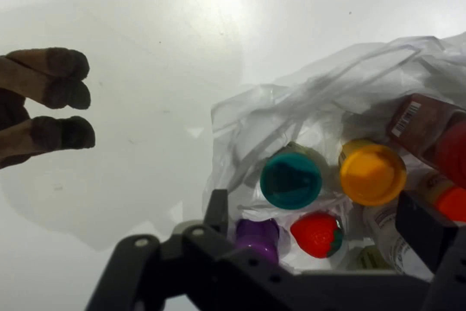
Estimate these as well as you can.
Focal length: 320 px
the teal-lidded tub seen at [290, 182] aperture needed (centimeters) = 5.1
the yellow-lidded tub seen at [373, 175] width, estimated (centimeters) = 5.1
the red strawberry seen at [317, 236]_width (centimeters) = 4.5
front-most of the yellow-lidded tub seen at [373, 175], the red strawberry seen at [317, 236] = yellow-lidded tub
